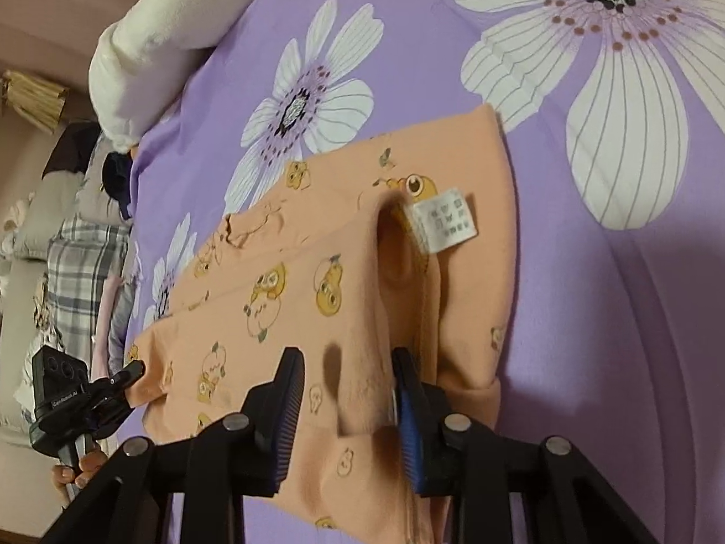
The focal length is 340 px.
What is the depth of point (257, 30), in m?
0.368
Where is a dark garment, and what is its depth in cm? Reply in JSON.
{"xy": [72, 151], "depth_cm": 108.7}
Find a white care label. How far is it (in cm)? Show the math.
Position in the image: (441, 221)
Edge pixels: (433, 198), (452, 246)
Apparent size = √((452 − 433)² + (246 − 198)²) = 52 px
True size ≈ 2.1 cm
Depth = focal length × true size ÷ apparent size = 340 × 2.1 ÷ 52 = 13.7 cm
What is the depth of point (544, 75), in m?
0.122
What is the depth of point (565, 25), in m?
0.114
